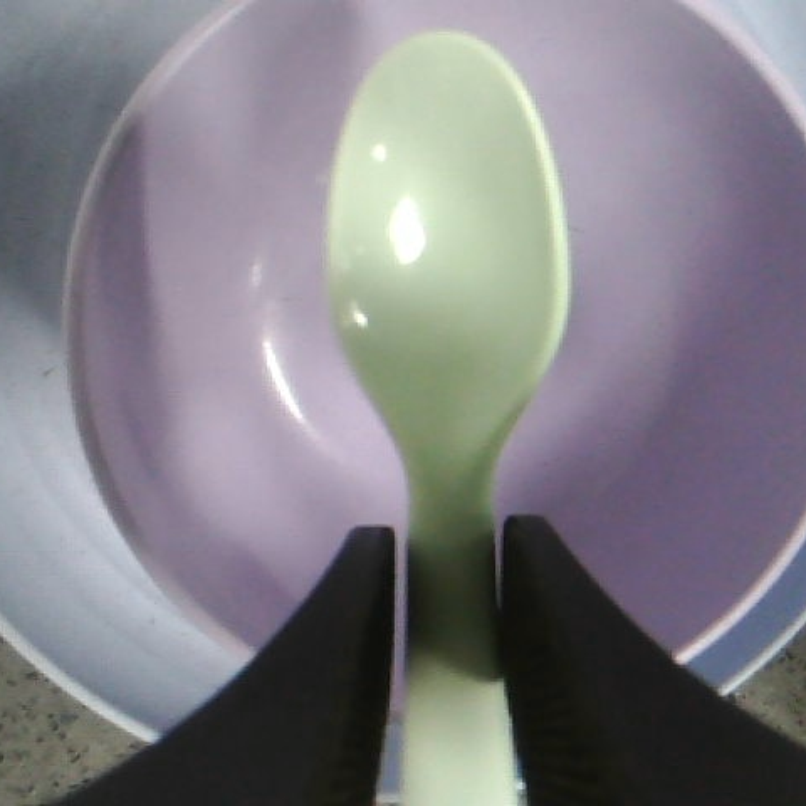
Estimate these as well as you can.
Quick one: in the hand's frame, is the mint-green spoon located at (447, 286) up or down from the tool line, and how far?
up by 3.9 cm
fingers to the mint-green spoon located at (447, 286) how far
~4.2 cm
